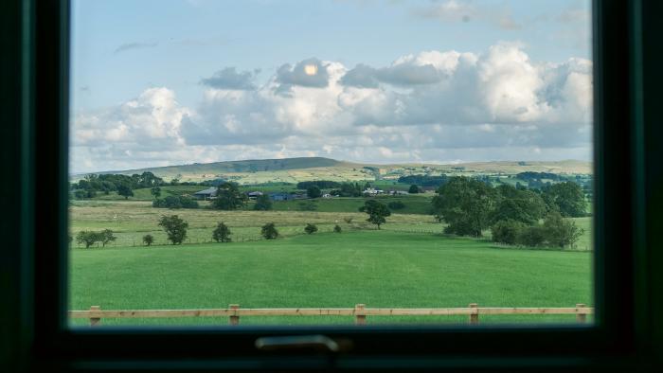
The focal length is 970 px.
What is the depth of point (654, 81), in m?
1.30
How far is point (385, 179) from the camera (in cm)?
183.5
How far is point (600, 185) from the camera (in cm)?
134.1
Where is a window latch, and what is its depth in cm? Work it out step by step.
Location: (300, 344)
Opposite edges: (256, 343), (349, 345)
Size in pixels = sqrt((349 - 256)^2 + (345 - 343)^2) = 93 px
True size: about 12.0 cm
Distance = focal length * true size / size in pixels = 970 * 12.0 / 93 = 125.2 cm
